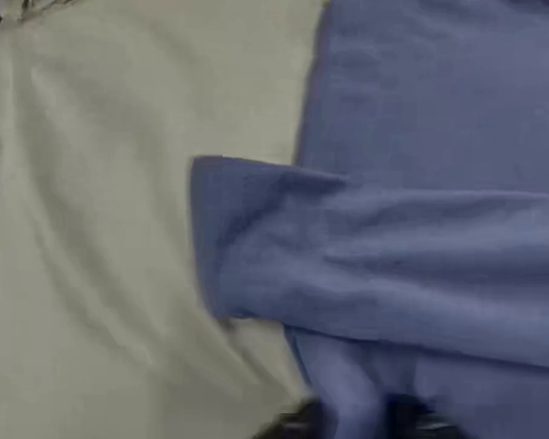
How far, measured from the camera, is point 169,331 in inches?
4.69

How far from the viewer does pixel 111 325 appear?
12.6cm

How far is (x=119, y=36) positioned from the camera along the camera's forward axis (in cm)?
24.4

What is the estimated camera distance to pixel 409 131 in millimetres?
134

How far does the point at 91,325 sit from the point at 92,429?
0.042 m

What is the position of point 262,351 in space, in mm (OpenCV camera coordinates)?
(-5, 42, 108)

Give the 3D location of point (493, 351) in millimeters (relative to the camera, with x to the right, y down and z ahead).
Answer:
(66, 41, 86)

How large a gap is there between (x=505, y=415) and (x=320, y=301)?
0.075 metres

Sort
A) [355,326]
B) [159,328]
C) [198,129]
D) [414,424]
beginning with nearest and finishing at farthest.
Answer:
[414,424]
[355,326]
[159,328]
[198,129]

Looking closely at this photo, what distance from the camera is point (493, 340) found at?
0.281ft

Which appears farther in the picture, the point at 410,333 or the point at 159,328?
the point at 159,328

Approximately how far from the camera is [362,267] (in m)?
0.108

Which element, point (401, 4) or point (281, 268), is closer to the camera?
point (281, 268)

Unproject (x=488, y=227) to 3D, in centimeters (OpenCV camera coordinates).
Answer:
(7.2, 0.2, 10.1)

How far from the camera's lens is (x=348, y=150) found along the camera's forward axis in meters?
0.136

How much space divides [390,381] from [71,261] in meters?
0.145

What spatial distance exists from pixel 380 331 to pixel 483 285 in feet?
0.125

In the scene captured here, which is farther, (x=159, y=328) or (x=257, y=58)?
(x=257, y=58)

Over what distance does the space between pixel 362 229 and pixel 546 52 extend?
0.161 m

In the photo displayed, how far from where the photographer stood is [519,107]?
12.7 cm

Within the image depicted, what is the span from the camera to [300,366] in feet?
0.333

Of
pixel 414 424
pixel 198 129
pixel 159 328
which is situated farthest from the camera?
pixel 198 129

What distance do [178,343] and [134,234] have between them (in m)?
0.052
